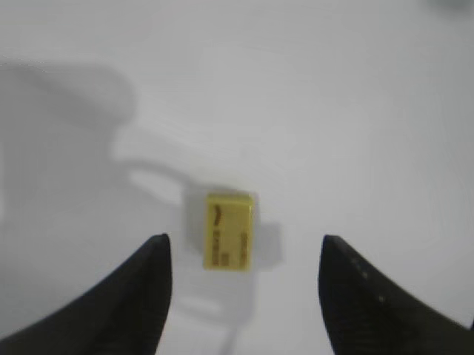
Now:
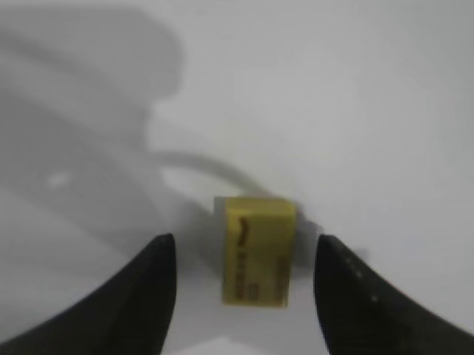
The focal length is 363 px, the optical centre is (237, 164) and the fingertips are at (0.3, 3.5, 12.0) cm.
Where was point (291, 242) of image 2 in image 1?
[252, 224]
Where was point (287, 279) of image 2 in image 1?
[249, 249]
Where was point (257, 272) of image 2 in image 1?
[227, 245]
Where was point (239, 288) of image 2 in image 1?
[215, 256]
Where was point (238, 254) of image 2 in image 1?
[214, 231]
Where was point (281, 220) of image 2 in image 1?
[244, 207]
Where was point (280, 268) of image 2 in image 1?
[243, 241]
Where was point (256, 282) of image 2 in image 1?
[227, 252]
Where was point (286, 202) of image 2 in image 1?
[249, 195]
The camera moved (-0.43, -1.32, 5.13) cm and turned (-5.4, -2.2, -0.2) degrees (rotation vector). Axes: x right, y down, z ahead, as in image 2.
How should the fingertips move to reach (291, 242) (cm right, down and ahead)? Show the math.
In image 1: (252, 224)
Lens distortion: small
With the camera's turn undone = (252, 224) rotated by (5.4, 2.2, 0.2) degrees = (266, 189)
Parallax in y = 189 − 242 = -53 px
Pixels from centre = 189 − 164 = 25 px
Depth = (focal length × move down − pixels from centre × move ahead) ÷ parallax = (363 × (-1.32) − 25 × 5.13) ÷ (-53) = (-479.16 − 128.25) ÷ (-53) = -607.41 ÷ (-53) = 11.5 cm
Right of the camera = (x − centre x) × depth ÷ focal length = (291 − 237) × 11.5 ÷ 363 = 1.7 cm
Down from the camera = (y − centre y) × depth ÷ focal length = (242 − 164) × 11.5 ÷ 363 = 2.5 cm
Offset = (right, down, depth) − fingertips = (1.7, 2.5, 11.5) − (0.3, 3.5, 12.0) = (1.4, -1.0, -0.5) cm
Is that point where the fingertips would close? maybe
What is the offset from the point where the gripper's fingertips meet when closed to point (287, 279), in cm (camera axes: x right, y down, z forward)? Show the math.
In image 1: (249, 249)
Lens distortion: small
With the camera's turn undone = (249, 249) rotated by (5.4, 2.2, 0.2) degrees = (262, 214)
Parallax in y = 214 − 279 = -65 px
Pixels from centre = 214 − 164 = 50 px
Depth = (focal length × move down − pixels from centre × move ahead) ÷ parallax = (363 × (-1.32) − 50 × 5.13) ÷ (-65) = (-479.16 − 256.5) ÷ (-65) = -735.66 ÷ (-65) = 11.3 cm
Right of the camera = (x − centre x) × depth ÷ focal length = (287 − 237) × 11.3 ÷ 363 = 1.6 cm
Down from the camera = (y − centre y) × depth ÷ focal length = (279 − 164) × 11.3 ÷ 363 = 3.6 cm
Offset = (right, down, depth) − fingertips = (1.6, 3.6, 11.3) − (0.3, 3.5, 12.0) = (1.3, 0.1, -0.7) cm
Is that point where the fingertips would close? yes
